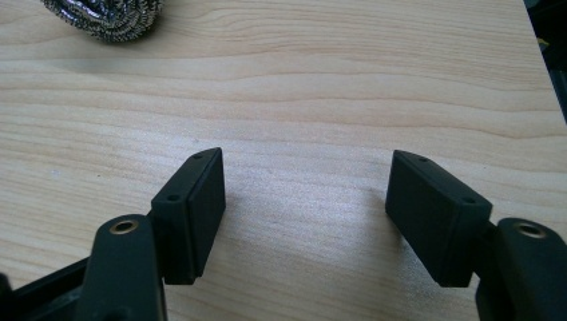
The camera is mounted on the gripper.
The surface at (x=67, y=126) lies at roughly 0.12 m from the camera.
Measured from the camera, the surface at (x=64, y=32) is 0.15 m away.
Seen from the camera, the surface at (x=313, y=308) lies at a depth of 0.09 m.
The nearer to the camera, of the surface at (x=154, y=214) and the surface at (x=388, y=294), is the surface at (x=154, y=214).
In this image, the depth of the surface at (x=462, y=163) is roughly 0.12 m.
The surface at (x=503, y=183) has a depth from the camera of 0.11 m.
